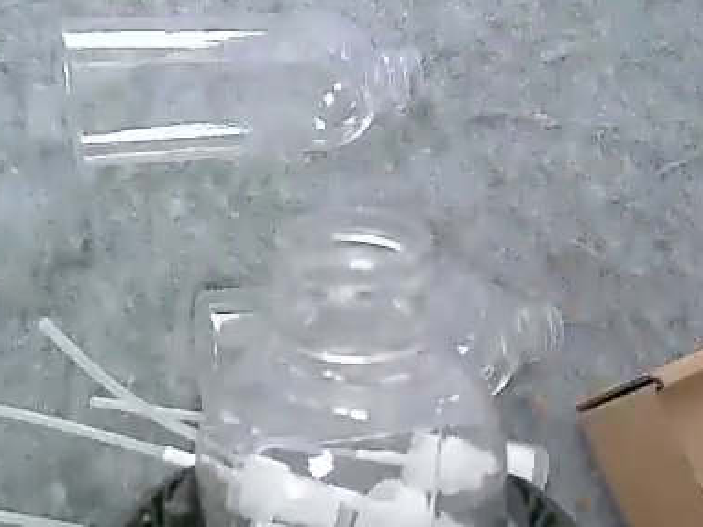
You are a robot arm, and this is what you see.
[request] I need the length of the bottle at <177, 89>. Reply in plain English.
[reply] Maybe 12.3 centimeters.
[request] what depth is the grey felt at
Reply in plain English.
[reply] About 32.4 centimeters.
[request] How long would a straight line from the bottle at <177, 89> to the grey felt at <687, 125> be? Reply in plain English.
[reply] The distance is about 19.3 centimeters.
